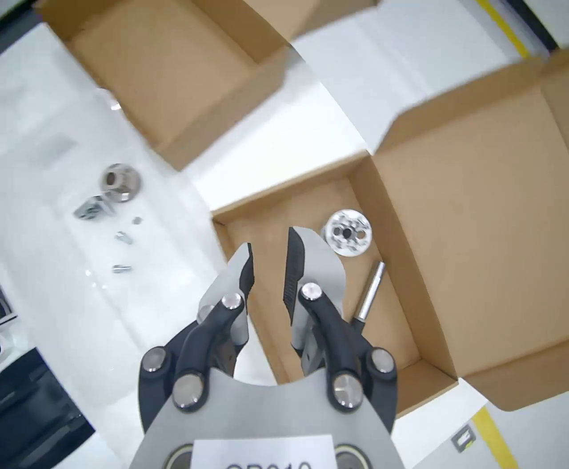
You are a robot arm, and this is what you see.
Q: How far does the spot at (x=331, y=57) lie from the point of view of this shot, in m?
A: That's 0.783 m.
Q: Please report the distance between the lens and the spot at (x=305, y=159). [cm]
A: About 32.5 cm.
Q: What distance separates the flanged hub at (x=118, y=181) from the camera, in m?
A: 0.290 m or so.
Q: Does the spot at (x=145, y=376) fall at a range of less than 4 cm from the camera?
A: Nope
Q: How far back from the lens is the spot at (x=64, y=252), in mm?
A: Close to 293 mm.
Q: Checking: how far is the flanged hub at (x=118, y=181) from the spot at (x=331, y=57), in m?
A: I'd say 0.887 m.
